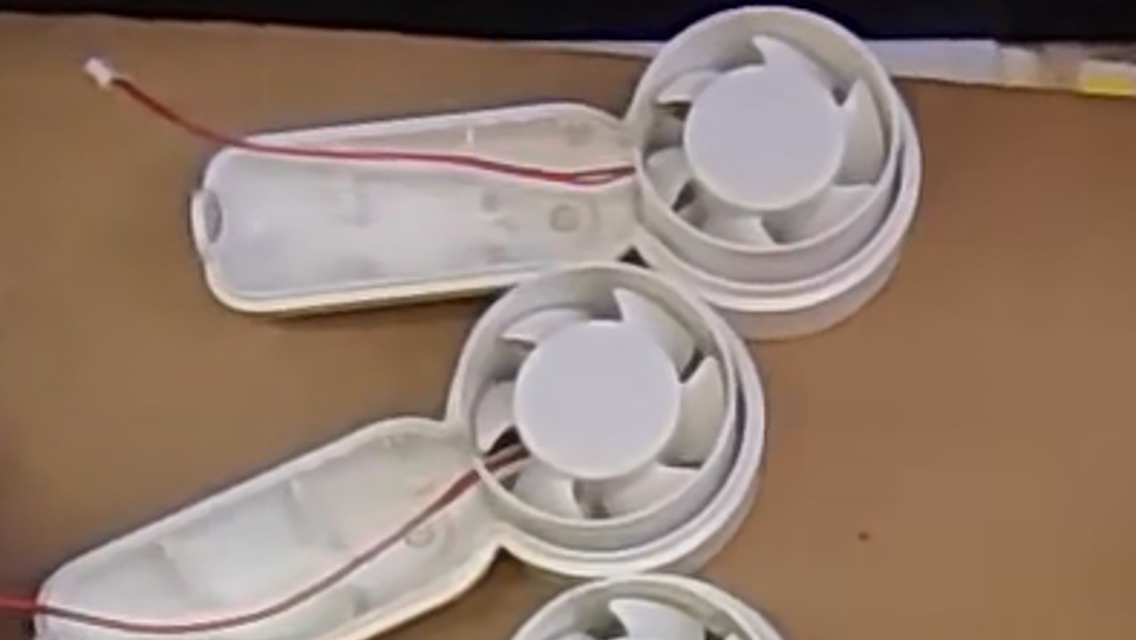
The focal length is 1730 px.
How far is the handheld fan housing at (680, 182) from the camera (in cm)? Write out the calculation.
Endpoints: (200, 173), (921, 169)
True size ~ 11.5 cm
Size in the image = sqrt((921 - 200)**2 + (173 - 169)**2) = 721 px
Distance = focal length * true size / size in the image = 1730 * 11.5 / 721 = 27.6 cm
